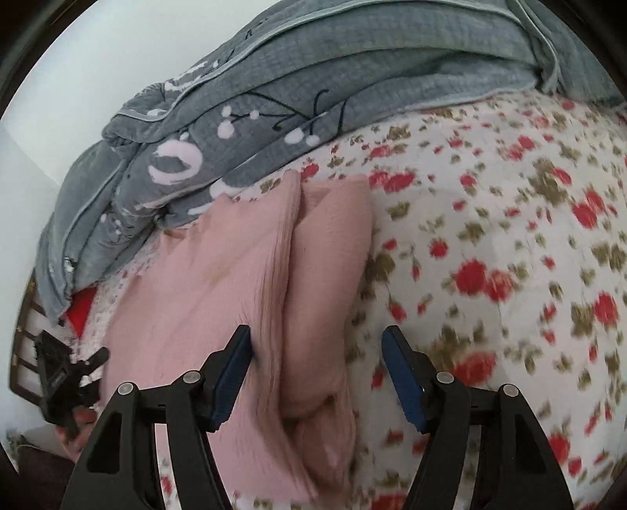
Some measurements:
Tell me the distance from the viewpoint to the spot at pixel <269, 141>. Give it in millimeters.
235 millimeters
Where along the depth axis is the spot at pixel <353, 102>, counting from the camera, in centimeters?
19.4 centimeters
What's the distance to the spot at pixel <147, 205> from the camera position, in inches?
11.7 inches
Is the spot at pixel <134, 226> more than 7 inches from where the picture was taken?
Yes
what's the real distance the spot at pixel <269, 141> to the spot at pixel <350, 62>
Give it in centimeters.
12.3 centimeters
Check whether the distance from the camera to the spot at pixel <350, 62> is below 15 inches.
Yes
